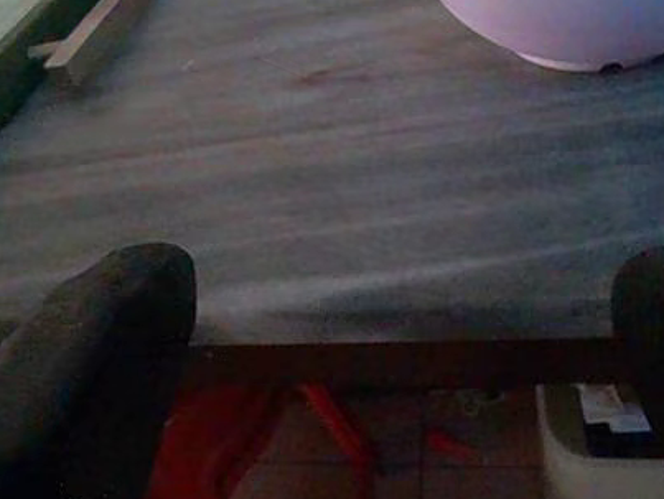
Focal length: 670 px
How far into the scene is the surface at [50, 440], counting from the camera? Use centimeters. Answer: Around 6.2 centimeters
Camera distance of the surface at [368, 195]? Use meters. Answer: Around 0.192 meters
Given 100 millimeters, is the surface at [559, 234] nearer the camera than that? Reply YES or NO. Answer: NO
